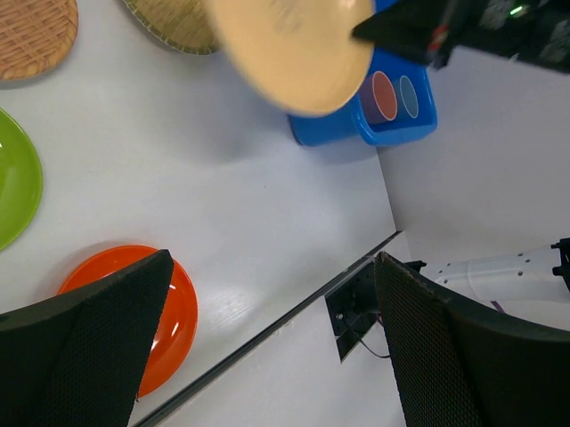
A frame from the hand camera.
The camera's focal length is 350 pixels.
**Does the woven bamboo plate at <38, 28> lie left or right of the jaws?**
left

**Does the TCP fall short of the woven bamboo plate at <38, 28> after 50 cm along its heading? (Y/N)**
N

